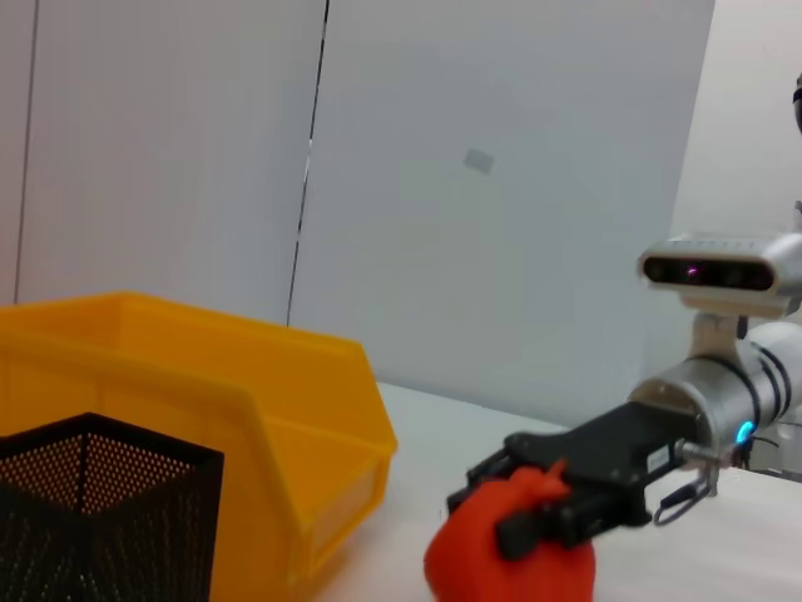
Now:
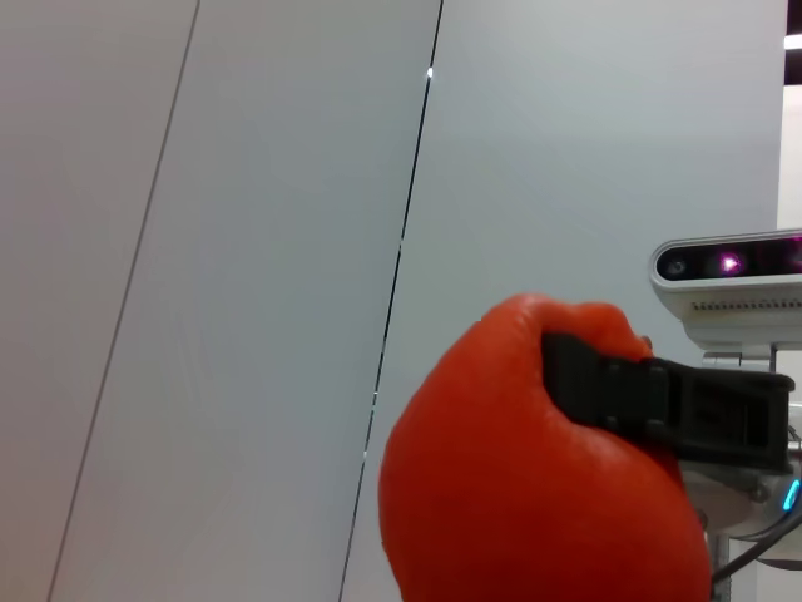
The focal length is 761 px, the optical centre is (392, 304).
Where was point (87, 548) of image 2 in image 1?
[48, 198]
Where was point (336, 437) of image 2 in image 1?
[282, 105]
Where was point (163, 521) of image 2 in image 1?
[118, 176]
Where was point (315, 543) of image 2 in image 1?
[268, 207]
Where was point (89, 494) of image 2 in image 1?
[41, 147]
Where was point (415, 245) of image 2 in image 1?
out of view
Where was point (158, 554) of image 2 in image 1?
[118, 208]
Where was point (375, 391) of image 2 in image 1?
[319, 59]
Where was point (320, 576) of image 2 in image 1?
[275, 236]
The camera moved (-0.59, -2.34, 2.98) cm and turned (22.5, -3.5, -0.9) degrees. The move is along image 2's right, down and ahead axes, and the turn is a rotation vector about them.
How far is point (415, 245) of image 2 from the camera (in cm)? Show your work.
In image 1: out of view, so can't triangulate
Depth ≈ 87.7 cm
